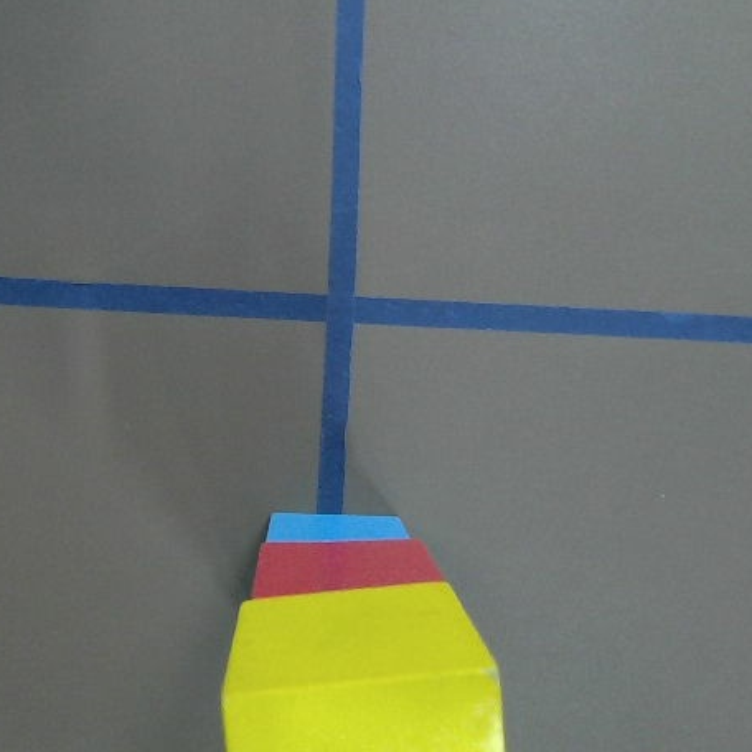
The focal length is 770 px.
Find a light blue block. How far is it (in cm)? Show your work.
Position in the image: (291, 528)
Opposite edges: (269, 527), (404, 527)
Span in pixels = 404 − 269 = 135 px
True span ≈ 4.9 cm
Depth = focal length × true span / span in pixels = 770 × 4.9 / 135 = 27.9 cm
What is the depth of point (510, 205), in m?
0.287
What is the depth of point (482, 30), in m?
0.283
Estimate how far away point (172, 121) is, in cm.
28.0
